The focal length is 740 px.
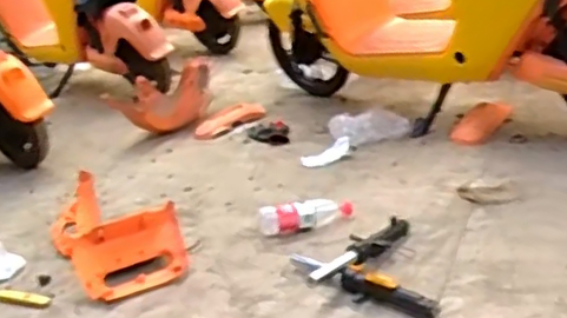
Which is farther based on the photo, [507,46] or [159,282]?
[507,46]

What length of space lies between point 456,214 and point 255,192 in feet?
1.823

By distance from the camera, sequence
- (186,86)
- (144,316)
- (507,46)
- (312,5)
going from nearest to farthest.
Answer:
1. (144,316)
2. (507,46)
3. (312,5)
4. (186,86)

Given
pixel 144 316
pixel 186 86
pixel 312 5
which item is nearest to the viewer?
pixel 144 316

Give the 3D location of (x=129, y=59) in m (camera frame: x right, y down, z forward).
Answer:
(-0.591, -0.381, 2.808)

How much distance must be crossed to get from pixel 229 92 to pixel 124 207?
1.072 metres

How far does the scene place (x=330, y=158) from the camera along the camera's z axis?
206.8 centimetres

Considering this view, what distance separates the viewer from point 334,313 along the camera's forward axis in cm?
141.0

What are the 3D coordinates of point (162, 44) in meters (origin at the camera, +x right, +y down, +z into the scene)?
(-0.470, -0.445, 2.840)

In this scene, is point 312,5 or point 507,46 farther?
point 312,5

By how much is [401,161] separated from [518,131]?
403mm

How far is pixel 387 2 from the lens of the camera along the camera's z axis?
8.508ft

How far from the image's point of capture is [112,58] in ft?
9.413

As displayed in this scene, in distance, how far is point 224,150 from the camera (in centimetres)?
231.5

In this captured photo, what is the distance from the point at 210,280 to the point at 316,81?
1.270 meters

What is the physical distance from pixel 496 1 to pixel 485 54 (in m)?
0.170

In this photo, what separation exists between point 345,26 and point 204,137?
632 millimetres

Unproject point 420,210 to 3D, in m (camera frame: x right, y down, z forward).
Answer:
(0.323, 0.120, 1.760)

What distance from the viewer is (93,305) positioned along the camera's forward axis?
5.006ft

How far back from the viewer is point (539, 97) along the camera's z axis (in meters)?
2.465

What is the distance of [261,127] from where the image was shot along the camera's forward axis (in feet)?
7.897

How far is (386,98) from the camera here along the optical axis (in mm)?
2594

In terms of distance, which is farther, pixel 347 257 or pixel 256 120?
pixel 256 120
